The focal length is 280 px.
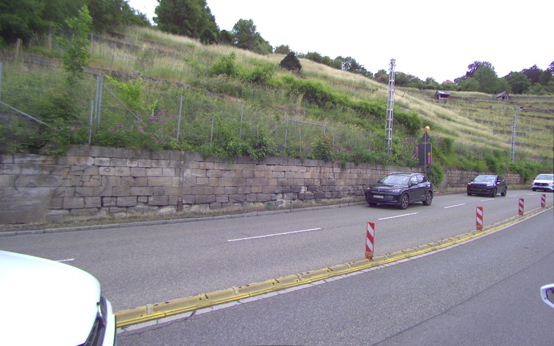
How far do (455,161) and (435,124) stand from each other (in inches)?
402

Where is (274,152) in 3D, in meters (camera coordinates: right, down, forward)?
(-0.19, -0.92, 12.31)

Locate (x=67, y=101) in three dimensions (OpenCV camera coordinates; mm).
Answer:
(-6608, -2229, 8885)

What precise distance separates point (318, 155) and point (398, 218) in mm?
4792

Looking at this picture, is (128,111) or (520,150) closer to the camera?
(128,111)

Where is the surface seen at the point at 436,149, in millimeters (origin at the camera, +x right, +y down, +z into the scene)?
(14374, -2265, 25970)

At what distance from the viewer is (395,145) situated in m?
20.0

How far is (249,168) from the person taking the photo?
1130 centimetres

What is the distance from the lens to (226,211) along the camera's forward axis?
10.4 metres

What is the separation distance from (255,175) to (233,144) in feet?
5.16

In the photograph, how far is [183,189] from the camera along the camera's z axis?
9.86 meters

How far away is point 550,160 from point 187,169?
53964mm

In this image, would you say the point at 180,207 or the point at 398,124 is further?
the point at 398,124

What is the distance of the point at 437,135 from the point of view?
86.9 feet

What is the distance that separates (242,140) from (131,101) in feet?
14.4

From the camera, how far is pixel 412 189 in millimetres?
13923

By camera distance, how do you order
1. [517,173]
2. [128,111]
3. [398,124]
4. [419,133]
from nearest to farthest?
[128,111]
[419,133]
[398,124]
[517,173]

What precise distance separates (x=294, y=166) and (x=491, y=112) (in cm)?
8501

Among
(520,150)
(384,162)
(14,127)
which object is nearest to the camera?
(14,127)

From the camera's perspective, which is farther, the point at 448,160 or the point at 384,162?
the point at 448,160

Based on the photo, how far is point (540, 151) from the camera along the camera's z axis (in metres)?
50.3

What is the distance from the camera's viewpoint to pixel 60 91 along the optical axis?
8.85 meters

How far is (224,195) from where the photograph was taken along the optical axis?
10.7 meters
